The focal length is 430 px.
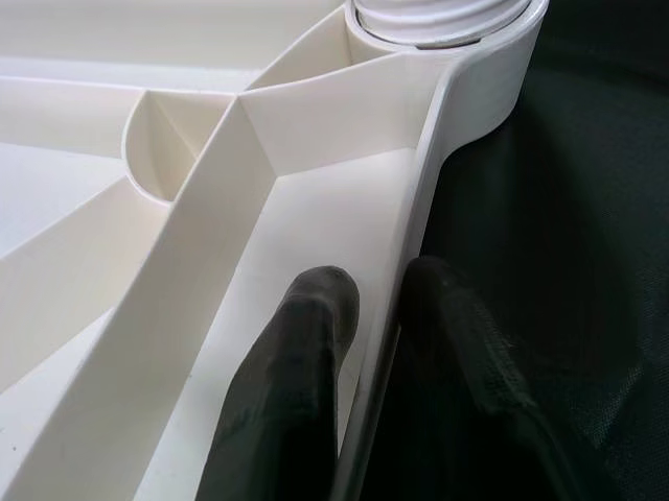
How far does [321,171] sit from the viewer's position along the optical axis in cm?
15.3

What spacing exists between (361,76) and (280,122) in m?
0.033

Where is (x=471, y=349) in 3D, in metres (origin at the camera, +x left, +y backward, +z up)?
(-0.020, -0.064, -0.015)

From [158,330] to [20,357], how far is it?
0.063 metres

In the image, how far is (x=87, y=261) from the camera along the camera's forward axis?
0.142 metres

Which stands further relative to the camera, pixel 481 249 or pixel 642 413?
pixel 481 249

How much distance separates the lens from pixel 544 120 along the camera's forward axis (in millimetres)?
146

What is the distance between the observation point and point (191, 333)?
0.121 metres

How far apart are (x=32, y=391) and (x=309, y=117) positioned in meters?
0.121

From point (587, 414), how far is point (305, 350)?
7.6 cm

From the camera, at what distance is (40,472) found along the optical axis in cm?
8.8

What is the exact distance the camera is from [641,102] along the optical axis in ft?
0.464

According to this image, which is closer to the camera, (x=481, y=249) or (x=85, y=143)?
(x=481, y=249)

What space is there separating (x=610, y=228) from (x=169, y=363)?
129mm

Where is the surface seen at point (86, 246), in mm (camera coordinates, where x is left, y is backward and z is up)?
(84, -142, 1)

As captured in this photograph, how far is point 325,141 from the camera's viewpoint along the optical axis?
14.4 centimetres

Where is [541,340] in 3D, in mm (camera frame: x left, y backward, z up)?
(-52, -109, -24)

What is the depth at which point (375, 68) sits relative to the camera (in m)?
0.118

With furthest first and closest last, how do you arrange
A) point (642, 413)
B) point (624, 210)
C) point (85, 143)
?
1. point (85, 143)
2. point (624, 210)
3. point (642, 413)

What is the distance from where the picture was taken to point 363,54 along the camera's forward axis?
0.446ft

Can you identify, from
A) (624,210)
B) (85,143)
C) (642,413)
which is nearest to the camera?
(642,413)

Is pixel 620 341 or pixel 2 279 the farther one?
pixel 2 279

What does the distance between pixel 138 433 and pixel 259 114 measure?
0.330 ft
